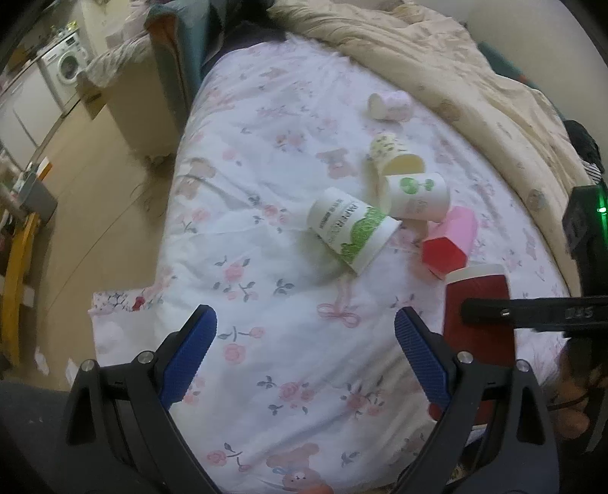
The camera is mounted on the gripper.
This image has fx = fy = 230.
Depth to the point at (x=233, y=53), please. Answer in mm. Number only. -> 405
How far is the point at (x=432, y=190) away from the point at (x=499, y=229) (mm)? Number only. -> 216
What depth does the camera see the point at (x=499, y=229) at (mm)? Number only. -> 316
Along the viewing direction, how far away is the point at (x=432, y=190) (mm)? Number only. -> 246
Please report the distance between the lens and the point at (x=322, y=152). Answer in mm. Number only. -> 325
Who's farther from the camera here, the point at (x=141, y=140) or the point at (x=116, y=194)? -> point at (x=116, y=194)
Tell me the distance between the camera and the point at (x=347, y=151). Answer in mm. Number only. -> 332
